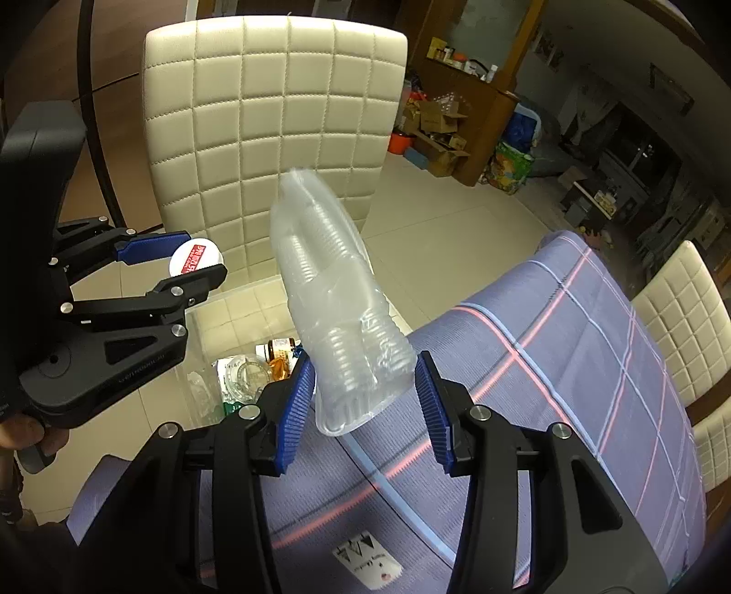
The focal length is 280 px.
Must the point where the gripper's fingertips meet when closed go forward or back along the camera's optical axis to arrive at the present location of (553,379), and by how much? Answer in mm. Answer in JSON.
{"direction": "forward", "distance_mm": 91}

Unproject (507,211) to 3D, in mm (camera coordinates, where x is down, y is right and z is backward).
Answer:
(-671, 1181, -2049)

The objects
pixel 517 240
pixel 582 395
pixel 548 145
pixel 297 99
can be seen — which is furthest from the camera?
pixel 548 145

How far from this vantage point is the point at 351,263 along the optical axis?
5.77 inches

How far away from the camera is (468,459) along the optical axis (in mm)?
60

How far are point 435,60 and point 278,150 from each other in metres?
2.285

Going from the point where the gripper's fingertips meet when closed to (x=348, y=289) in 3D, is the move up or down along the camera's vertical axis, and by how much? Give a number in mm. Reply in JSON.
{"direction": "up", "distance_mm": 38}

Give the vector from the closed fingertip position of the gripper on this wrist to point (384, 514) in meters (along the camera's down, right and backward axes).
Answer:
(0.098, 0.011, -0.002)

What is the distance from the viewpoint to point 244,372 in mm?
404

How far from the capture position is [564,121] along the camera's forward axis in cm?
369.8

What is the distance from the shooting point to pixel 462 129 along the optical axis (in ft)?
6.081

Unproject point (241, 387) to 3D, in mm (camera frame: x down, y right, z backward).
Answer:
(147, -193, -393)

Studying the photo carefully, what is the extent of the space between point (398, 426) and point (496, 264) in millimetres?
1631

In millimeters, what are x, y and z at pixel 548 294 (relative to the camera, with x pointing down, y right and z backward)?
(1, 225, -294)

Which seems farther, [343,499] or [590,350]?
[590,350]

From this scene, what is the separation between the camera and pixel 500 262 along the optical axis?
160.4 cm

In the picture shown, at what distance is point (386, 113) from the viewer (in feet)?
1.278

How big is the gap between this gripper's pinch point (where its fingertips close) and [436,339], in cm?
11.0

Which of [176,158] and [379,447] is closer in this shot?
[379,447]

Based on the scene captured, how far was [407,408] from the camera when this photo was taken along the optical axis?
0.584ft

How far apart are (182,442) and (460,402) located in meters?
0.085

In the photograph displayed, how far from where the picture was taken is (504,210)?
204.2 cm

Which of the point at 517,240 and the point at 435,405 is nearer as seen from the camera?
the point at 435,405

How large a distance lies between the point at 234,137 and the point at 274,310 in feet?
1.111

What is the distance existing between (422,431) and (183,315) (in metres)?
0.161

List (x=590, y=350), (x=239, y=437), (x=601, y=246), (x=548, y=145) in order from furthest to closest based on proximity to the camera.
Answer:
(x=548, y=145) → (x=601, y=246) → (x=590, y=350) → (x=239, y=437)

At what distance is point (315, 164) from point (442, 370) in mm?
364
